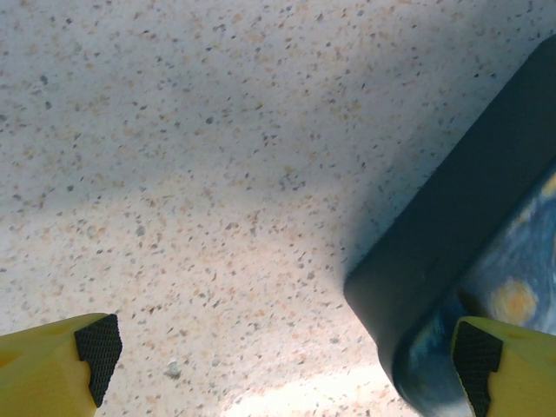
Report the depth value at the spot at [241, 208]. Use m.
~0.165 meters.

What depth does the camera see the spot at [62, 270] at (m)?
~0.164 meters.

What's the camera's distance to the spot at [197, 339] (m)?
~0.167 meters.

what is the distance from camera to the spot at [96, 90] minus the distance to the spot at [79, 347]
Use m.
~0.082 meters.

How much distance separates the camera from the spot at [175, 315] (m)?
~0.166 meters.

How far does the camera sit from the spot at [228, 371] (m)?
~0.169 meters.

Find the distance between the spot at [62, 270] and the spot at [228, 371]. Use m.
~0.095 meters.

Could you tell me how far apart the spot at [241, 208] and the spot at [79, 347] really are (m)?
~0.097 meters.

